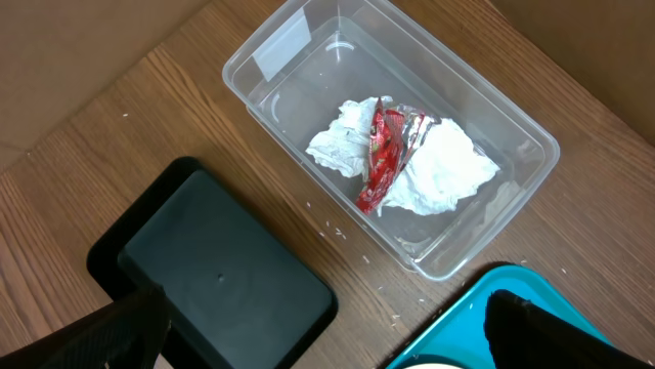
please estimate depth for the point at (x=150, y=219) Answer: 0.439 metres
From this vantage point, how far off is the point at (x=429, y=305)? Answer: 0.401 metres
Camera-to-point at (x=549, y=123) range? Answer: 0.429 metres
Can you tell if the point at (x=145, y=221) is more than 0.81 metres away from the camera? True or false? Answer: false
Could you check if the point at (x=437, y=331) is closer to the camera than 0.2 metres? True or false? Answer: false
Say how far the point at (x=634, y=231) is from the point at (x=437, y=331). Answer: 0.269 metres
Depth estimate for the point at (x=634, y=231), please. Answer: 0.400 metres
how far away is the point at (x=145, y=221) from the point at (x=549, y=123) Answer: 0.545 metres
